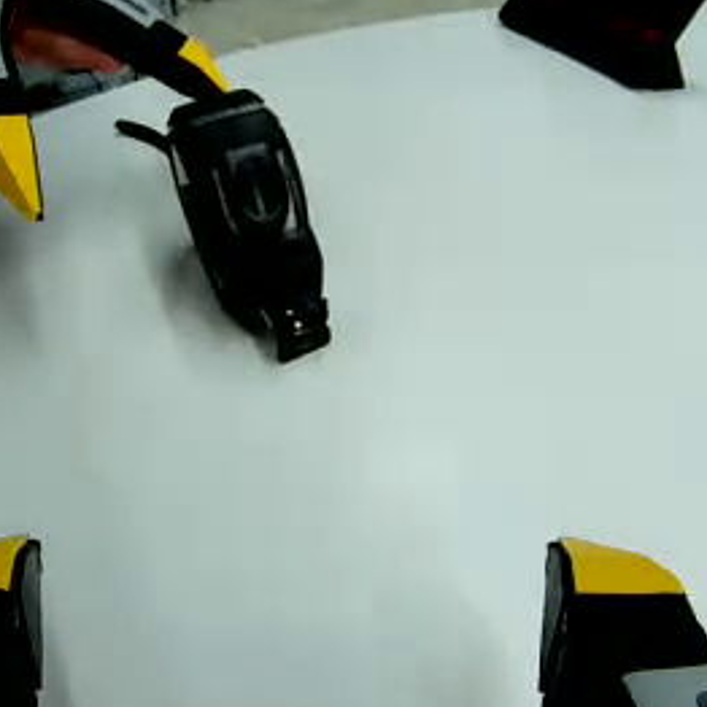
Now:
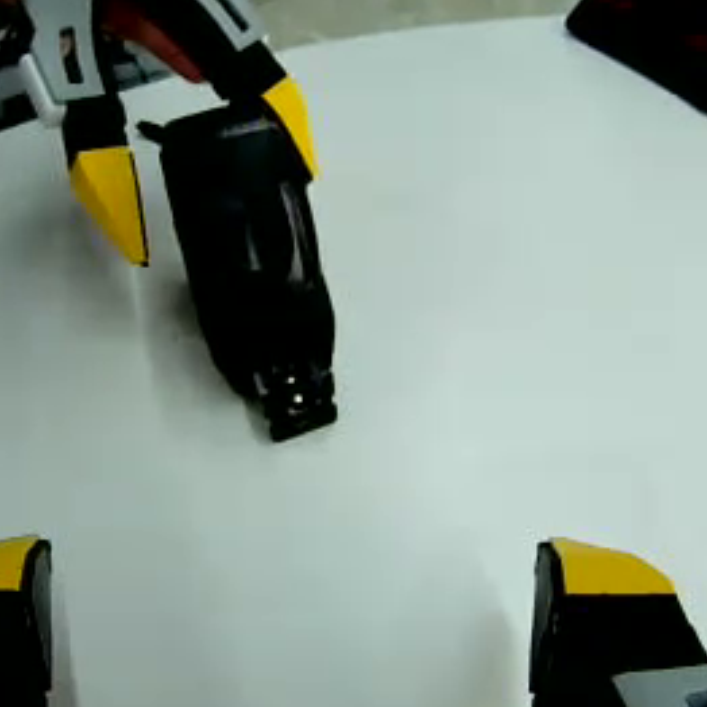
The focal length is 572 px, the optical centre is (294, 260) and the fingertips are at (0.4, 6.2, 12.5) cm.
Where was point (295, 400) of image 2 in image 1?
[296, 325]
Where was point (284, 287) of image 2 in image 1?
[281, 235]
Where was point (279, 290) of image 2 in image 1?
[276, 238]
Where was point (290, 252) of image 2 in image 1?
[286, 206]
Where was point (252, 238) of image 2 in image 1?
[259, 194]
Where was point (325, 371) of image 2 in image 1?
[318, 302]
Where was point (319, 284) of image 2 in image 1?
[308, 233]
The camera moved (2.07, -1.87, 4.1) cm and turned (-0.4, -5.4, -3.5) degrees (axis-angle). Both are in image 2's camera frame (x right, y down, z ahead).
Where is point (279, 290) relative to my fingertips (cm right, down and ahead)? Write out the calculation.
Same point in image 1: (276, 238)
Lens distortion: small
Corrected for the turn = (276, 238) rotated by (0.4, 5.4, 3.5) degrees = (331, 235)
Disparity in y = 235 - 290 = -55 px
Pixels from centre = 235 - 260 = -25 px
Depth = (focal length * move down - pixels from centre * move ahead) / disparity = (572 * (-1.87) - (-25) * 4.1) / (-55) = (-1069.64 - (-102.5)) / (-55) = -967.14 / (-55) = 17.6 cm
Right of the camera = (x - centre x) * depth / focal length = (279 - 294) * 17.6 / 572 = -0.5 cm
Down from the camera = (y - centre y) * depth / focal length = (290 - 260) * 17.6 / 572 = 0.9 cm
From the fingertips = (right, down, depth) - fingertips = (-0.5, 0.9, 17.6) - (0.4, 6.2, 12.5) = (-0.9, -5.3, 5.1) cm
Between the fingers? no
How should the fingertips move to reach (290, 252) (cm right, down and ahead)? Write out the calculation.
Same point in image 1: (286, 206)
Lens distortion: small
Corrected for the turn = (286, 206) rotated by (0.4, 5.4, 3.5) degrees = (343, 203)
Disparity in x = 343 - 290 = 53 px
Pixels from centre = 343 - 294 = 49 px
Depth = (focal length * move right - pixels from centre * move ahead) / disparity = (572 * 2.07 - 49 * 4.1) / 53 = (1184.04 - 200.9) / 53 = 983.14 / 53 = 18.5 cm
Right of the camera = (x - centre x) * depth / focal length = (290 - 294) * 18.5 / 572 = -0.1 cm
Down from the camera = (y - centre y) * depth / focal length = (252 - 260) * 18.5 / 572 = -0.3 cm
From the fingertips = (right, down, depth) - fingertips = (-0.1, -0.3, 18.5) - (0.4, 6.2, 12.5) = (-0.5, -6.5, 6.0) cm
Between the fingers? no
